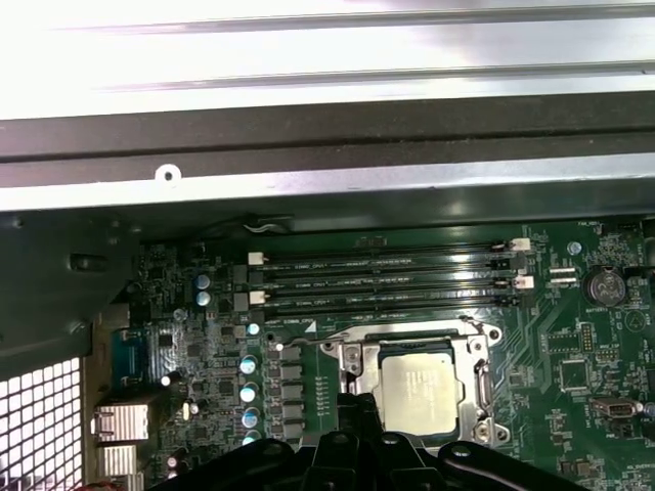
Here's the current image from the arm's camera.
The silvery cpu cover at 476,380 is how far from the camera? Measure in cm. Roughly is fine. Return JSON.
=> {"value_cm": 22}
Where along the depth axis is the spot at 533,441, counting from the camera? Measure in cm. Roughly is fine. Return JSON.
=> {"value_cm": 23}
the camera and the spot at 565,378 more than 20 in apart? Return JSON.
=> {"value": false}
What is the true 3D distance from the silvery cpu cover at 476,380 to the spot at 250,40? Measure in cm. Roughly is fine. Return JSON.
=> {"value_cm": 25}
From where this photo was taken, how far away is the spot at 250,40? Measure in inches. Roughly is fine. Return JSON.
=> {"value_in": 10}
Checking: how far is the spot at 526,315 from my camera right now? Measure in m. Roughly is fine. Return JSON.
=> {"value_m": 0.23}
